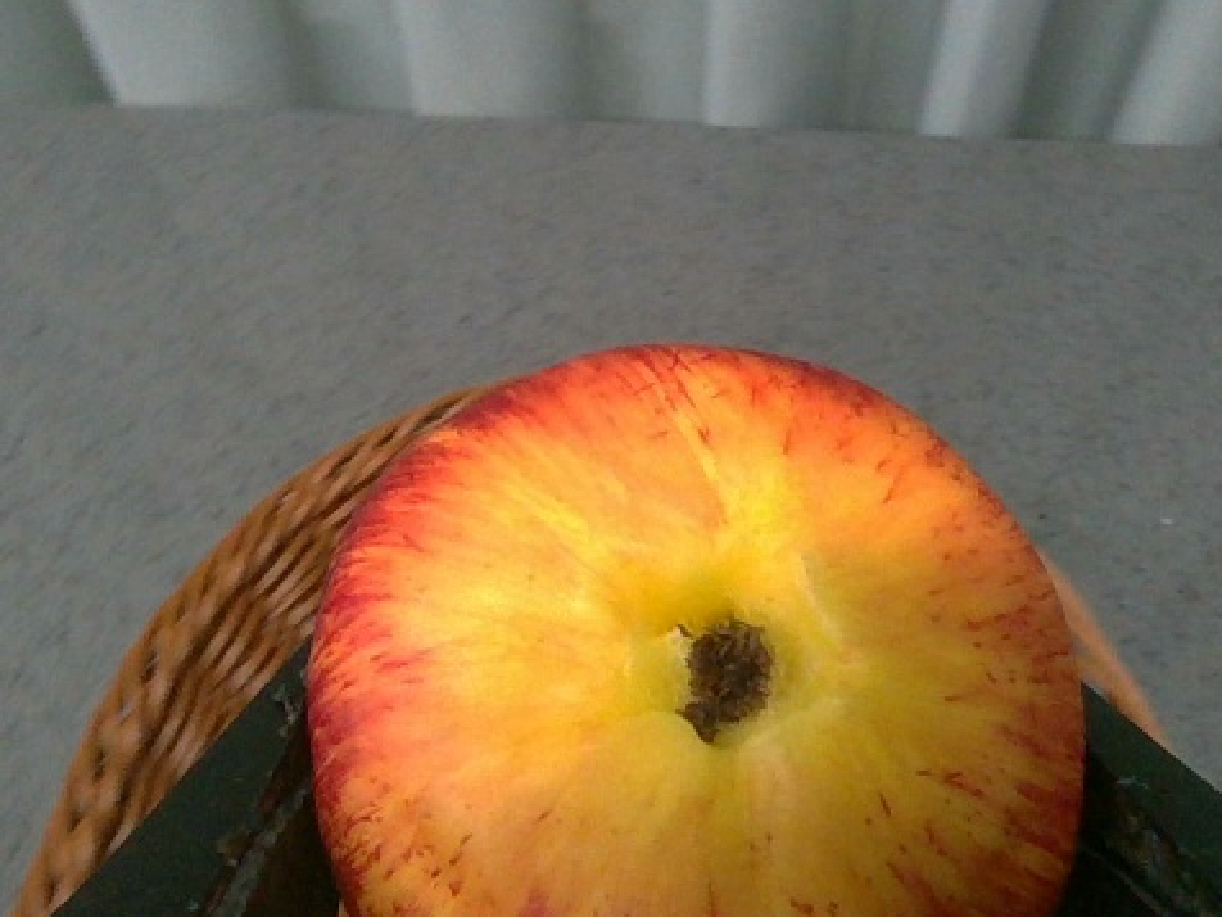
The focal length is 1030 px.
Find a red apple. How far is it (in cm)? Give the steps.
Pixel: (699, 725)
Edge pixels: (309, 690), (1079, 690)
Size in pixels = 1079 − 309 = 770 px
True size ≈ 5.6 cm
Distance = focal length × true size / size in pixels = 1030 × 5.6 / 770 = 7.5 cm
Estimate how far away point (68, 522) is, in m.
0.371
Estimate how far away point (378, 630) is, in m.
0.074
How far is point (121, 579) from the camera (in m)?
0.352
